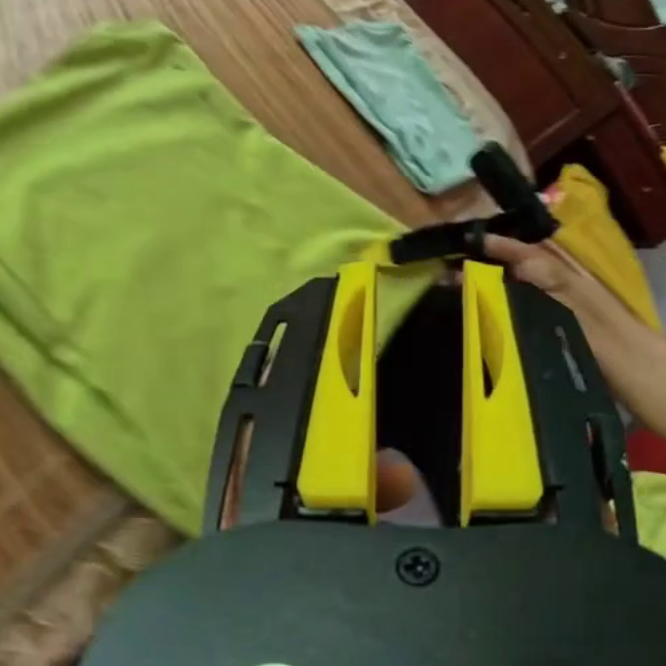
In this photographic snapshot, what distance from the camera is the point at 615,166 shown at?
2.556 ft

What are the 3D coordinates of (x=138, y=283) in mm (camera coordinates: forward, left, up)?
(249, 138, 30)

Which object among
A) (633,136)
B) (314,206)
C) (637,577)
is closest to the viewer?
(637,577)

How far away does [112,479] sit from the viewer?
19.6cm

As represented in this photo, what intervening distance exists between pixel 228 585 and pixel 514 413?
0.06 m

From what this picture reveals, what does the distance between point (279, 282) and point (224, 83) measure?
292mm

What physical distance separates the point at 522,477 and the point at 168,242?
0.28m

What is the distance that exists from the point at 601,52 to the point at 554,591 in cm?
129.6

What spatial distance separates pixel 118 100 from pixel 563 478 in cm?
40.0

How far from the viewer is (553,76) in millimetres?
719

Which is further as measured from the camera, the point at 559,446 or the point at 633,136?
the point at 633,136

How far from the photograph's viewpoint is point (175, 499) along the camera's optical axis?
209mm

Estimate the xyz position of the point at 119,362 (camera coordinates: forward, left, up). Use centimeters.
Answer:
(22.4, 13.6, -2.2)

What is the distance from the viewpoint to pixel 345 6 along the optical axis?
2.314 feet

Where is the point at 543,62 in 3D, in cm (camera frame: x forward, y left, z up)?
(71.2, -53.4, 71.3)

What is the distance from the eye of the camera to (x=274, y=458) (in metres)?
0.07

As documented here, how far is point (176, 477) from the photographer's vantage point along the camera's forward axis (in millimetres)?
215

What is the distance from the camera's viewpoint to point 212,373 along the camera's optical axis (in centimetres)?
25.7

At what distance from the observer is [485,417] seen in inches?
2.88

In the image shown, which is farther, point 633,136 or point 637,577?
point 633,136

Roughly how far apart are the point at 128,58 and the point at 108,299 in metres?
0.25

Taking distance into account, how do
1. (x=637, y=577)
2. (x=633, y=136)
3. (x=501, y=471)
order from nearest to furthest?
1. (x=637, y=577)
2. (x=501, y=471)
3. (x=633, y=136)

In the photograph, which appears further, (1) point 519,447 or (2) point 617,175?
(2) point 617,175
